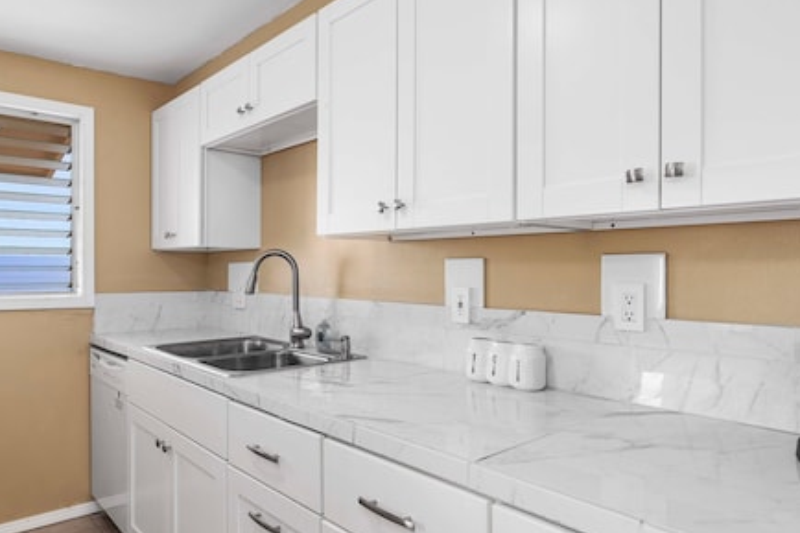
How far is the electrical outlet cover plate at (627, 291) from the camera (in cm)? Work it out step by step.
Edge pixels: (633, 253), (633, 331)
Real size ≈ 19.3 cm
Size in the image = 331 − 253 = 78 px
Focal length ≈ 580 px
Distance = focal length × real size / size in the image = 580 × 19.3 / 78 = 143.5 cm
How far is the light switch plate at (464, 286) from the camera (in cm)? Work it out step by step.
Edge pixels: (464, 257), (464, 324)
Real size ≈ 21.3 cm
Size in the image = 324 − 257 = 67 px
Distance = focal length × real size / size in the image = 580 × 21.3 / 67 = 184.4 cm
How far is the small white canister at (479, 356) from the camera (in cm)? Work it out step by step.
Edge pixels: (479, 336), (475, 381)
Real size ≈ 13.2 cm
Size in the image = √((479 − 475)² + (381 − 336)²) = 45 px
Distance = focal length × real size / size in the image = 580 × 13.2 / 45 = 170.1 cm
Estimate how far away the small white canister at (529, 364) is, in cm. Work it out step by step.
Edge pixels: (527, 343), (527, 391)
Real size ≈ 13.1 cm
Size in the image = 391 − 343 = 48 px
Distance = focal length × real size / size in the image = 580 × 13.1 / 48 = 158.3 cm
